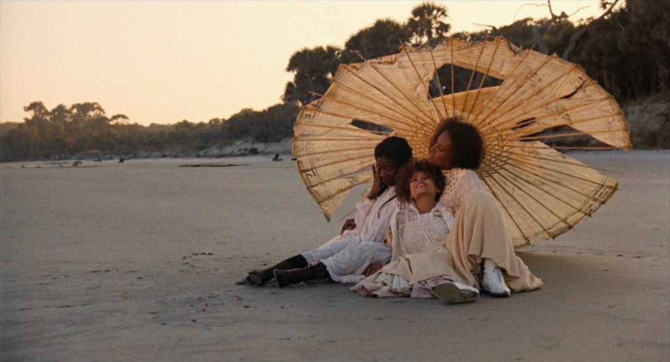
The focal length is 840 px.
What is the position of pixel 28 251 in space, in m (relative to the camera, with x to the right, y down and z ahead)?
(-2.86, 0.65, 7.83)

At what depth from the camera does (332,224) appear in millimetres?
9977

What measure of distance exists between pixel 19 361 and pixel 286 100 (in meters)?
48.1

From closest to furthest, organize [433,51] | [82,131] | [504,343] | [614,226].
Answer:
[504,343] → [433,51] → [614,226] → [82,131]

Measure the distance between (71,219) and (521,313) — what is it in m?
8.10

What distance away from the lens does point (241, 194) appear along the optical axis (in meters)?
15.1

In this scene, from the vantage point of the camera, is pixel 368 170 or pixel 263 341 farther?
pixel 368 170

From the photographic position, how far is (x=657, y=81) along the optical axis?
27.1 meters

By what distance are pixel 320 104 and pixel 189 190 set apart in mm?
11085

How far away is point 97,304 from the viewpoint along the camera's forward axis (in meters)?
4.98

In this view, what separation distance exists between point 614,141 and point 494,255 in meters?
1.51

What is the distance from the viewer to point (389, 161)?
5.58 meters

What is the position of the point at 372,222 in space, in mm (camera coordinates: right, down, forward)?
(253, 277, 5645)

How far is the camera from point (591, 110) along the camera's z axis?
586cm

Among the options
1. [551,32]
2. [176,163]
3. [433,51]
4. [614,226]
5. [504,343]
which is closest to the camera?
[504,343]

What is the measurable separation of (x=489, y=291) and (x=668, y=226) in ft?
14.4

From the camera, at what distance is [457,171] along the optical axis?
5395mm

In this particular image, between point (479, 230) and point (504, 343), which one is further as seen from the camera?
point (479, 230)

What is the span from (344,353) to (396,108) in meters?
2.81

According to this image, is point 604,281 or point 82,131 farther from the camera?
point 82,131

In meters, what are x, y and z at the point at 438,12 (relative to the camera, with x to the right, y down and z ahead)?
(4.67, -7.66, 38.06)

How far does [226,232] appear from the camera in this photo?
9297 mm

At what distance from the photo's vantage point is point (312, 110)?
6.42 meters
